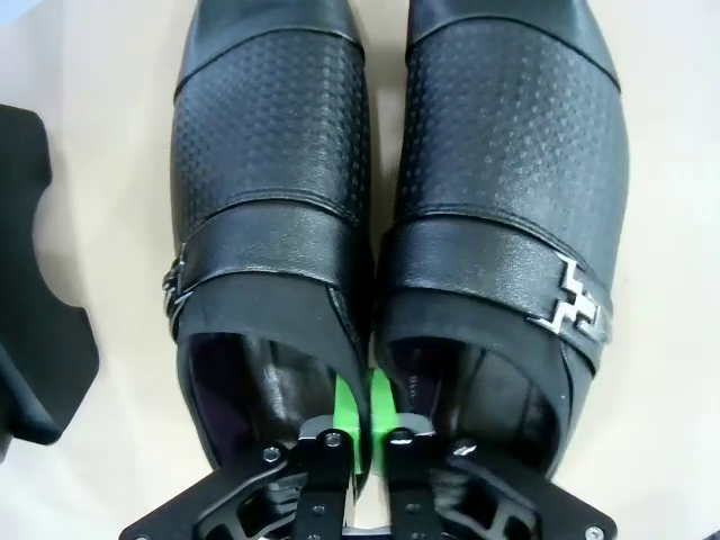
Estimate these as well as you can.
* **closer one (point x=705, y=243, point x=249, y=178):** point x=249, y=178
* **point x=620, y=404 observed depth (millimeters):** 231
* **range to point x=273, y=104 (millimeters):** 121
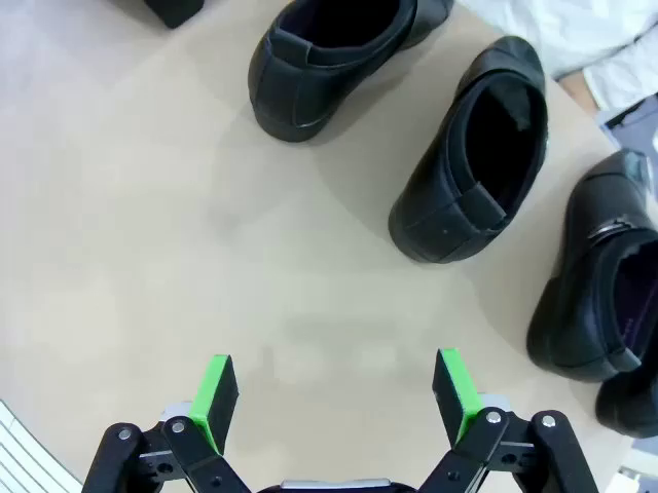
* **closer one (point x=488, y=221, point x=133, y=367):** point x=488, y=221
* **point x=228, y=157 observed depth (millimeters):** 269
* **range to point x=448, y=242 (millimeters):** 226
